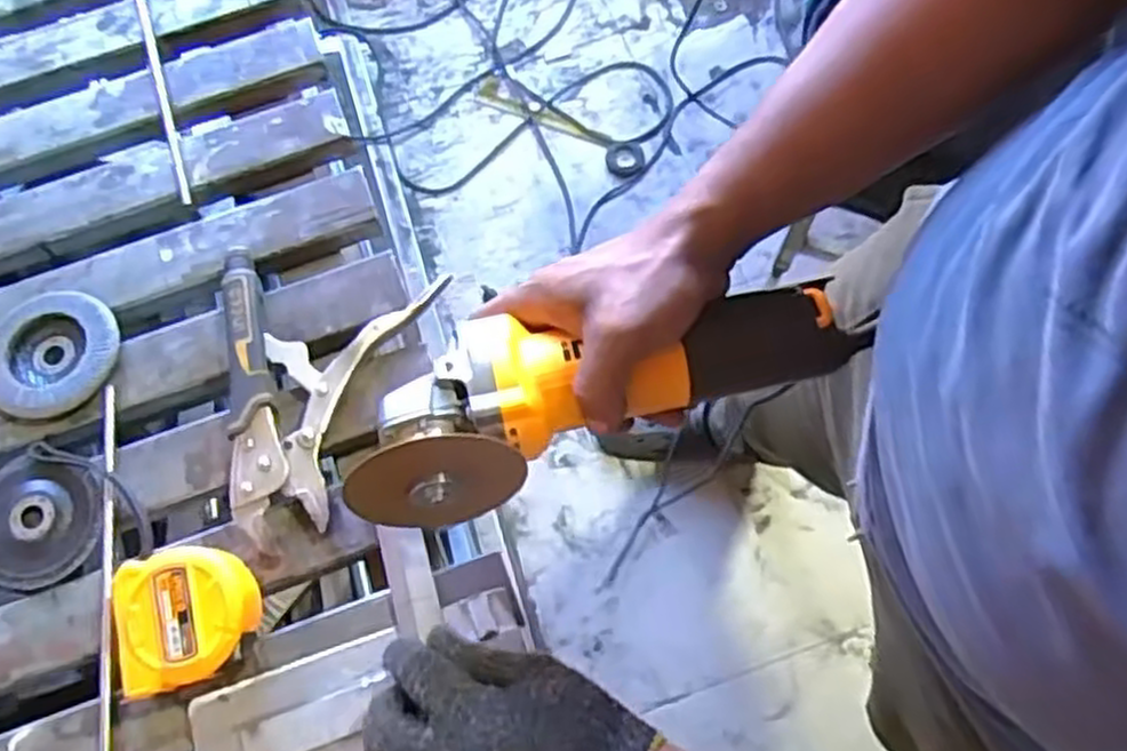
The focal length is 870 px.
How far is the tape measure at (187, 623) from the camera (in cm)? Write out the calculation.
Edge pixels: (182, 545), (182, 691)
Real size across the view ≈ 8.8 cm
Apparent size = 691 - 545 = 146 px
Depth = focal length * real size / apparent size = 870 * 8.8 / 146 = 52.4 cm
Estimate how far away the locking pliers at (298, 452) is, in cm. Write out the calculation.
Edge pixels: (253, 265), (253, 545)
Real size across the view ≈ 18.8 cm
Apparent size = 545 - 265 = 280 px
Depth = focal length * real size / apparent size = 870 * 18.8 / 280 = 58.4 cm
